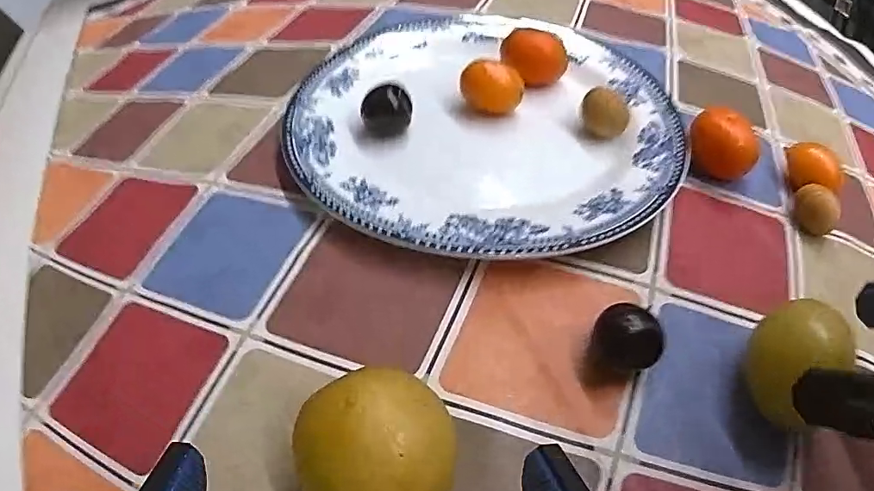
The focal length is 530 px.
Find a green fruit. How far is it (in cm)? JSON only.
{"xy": [371, 438], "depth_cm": 13.7}
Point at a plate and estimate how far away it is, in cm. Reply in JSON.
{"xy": [467, 185], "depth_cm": 23.9}
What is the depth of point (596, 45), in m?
0.284
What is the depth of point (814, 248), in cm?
19.5
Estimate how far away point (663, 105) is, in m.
0.244
